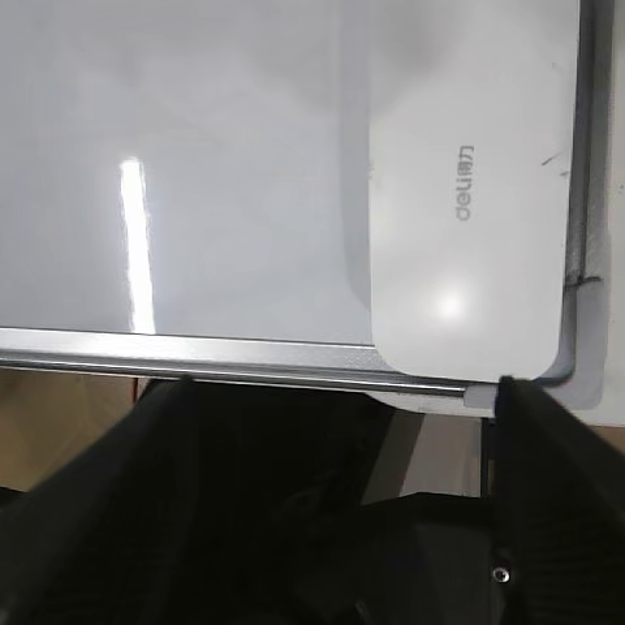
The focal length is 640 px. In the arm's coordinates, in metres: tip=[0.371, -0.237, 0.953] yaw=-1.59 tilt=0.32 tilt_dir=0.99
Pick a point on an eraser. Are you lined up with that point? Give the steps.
Eraser: at (474, 235)
Spot straight below the gripper: (412, 295)
Error right in the picture ≈ 0.020 m
Error up in the picture ≈ 0.021 m
Picture right, in the arm's axes = (cos(yaw), sin(yaw)) = (cos(-1.59), sin(-1.59)) = (-0.019, -1.000)
Picture up, in the arm's axes = (-sin(yaw), cos(yaw)) = (1.000, -0.019)
Move = error right × picture right + error up × picture up = 0.020 × (-0.019, -1.000) + 0.021 × (1.000, -0.019) = (0.021, -0.020) m
Goal = tip + move = (0.371, -0.237) + (0.021, -0.020) = (0.392, -0.257) m
Distance to move = √(0.021² + (-0.020)²) = 0.029 m
Lined up (within 0.02 m)? 0.029 ≥ 0.02, so no
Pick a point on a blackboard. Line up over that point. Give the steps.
Blackboard: at (188, 169)
Spot straight below the gripper: (412, 295)
Error right in the picture ≈ -0.095 m
Error up in the picture ≈ 0.036 m
Picture right, in the arm's axes = (cos(yaw), sin(yaw)) = (cos(-1.59), sin(-1.59)) = (-0.019, -1.000)
Picture up, in the arm's axes = (-sin(yaw), cos(yaw)) = (1.000, -0.019)
Move = error right × picture right + error up × picture up = -0.095 × (-0.019, -1.000) + 0.036 × (1.000, -0.019) = (0.038, 0.094) m
Goal = tip + move = (0.371, -0.237) + (0.038, 0.094) = (0.409, -0.143) m
Distance to move = √(0.038² + 0.094²) = 0.101 m
Lined up to begin with (within 0.02 m)? 0.101 ≥ 0.02, so no
